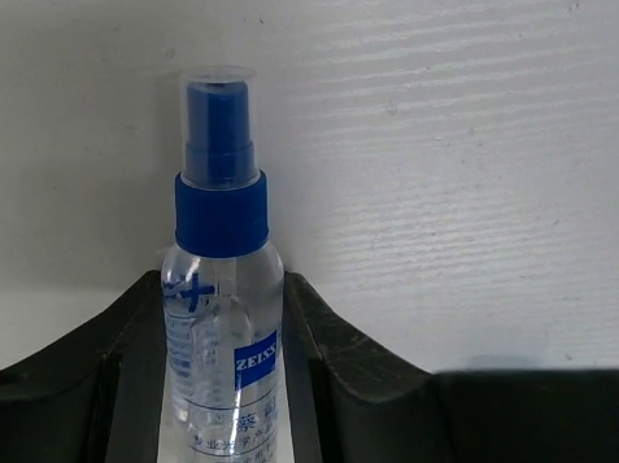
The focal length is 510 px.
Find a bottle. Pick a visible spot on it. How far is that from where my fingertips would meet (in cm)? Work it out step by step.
Where the fingertips would meet: pixel (227, 281), depth: about 14.9 cm
Bottle: pixel (222, 276), depth: about 11.9 cm
Ahead = object depth - fingertip depth = 11.9 - 14.9 = -3.0 cm
Right of the fingertips: about 0.0 cm
Down from the fingertips: about -0.4 cm
Distance = sqrt(ahead^2 + right^2 + down^2) = sqrt((-3.0)^2 + 0.0^2 + (-0.4)^2) = 3.0 cm
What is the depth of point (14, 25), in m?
0.116
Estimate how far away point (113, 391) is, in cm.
8.0
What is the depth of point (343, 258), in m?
0.144
